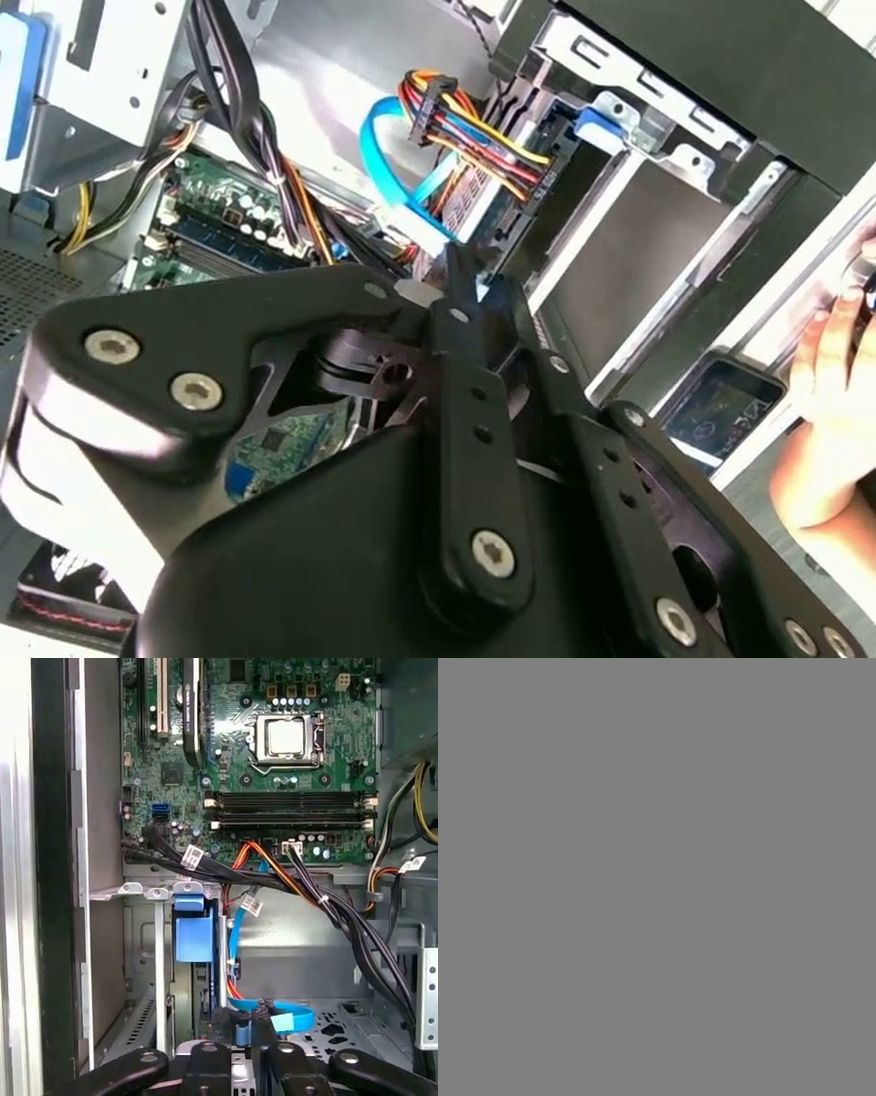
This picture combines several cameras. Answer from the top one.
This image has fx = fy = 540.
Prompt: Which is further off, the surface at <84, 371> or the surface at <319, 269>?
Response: The surface at <319, 269>

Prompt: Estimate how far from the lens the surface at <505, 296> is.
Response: 14.9 centimeters

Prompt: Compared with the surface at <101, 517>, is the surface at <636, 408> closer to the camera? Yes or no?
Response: No

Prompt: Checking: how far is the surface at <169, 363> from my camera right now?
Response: 7.0 centimeters

